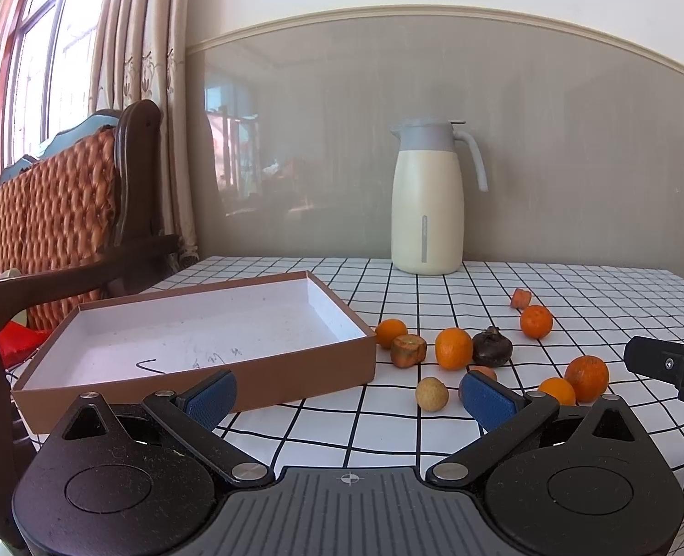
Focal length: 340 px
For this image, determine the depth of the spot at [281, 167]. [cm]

About 71.8 cm.

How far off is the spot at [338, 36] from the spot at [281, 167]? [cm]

About 32.7 cm.

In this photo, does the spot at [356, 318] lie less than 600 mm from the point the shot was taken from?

Yep.

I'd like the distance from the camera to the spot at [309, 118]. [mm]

About 676 mm.

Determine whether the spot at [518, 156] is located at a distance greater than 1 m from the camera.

Nope.

